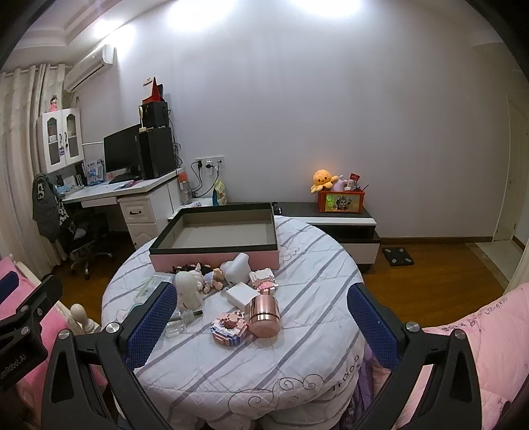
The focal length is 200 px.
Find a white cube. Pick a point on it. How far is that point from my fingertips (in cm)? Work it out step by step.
Where the fingertips would meet: pixel (262, 283), depth ≈ 12.9 cm
White cube: pixel (242, 295), depth ≈ 32.7 cm
Forward = object depth - fingertip depth = 32.7 - 12.9 = 19.8 cm
Right of the fingertips ≈ -3.1 cm
Down from the fingertips ≈ 7.8 cm
Straight-line distance = √(forward² + right² + down²) = √(19.8² + (-3.1)² + 7.8²) = 21.5 cm
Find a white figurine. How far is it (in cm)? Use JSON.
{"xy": [187, 289], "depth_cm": 30.2}
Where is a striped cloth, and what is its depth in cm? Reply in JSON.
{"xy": [298, 357], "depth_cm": 23.1}
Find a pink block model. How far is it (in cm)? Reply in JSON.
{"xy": [230, 327], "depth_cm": 26.8}
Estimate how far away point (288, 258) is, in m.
0.440
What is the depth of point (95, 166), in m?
1.665
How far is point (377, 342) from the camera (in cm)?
7.0
